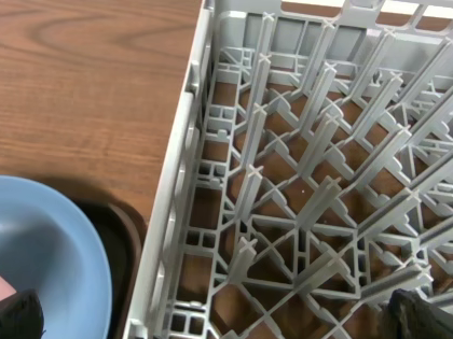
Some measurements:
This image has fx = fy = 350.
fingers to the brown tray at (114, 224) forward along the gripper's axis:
189 mm
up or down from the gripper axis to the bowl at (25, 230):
down
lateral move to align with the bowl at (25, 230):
154 mm to the left
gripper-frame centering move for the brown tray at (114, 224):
81 mm to the left; 78 mm down
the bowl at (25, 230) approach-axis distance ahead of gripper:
179 mm
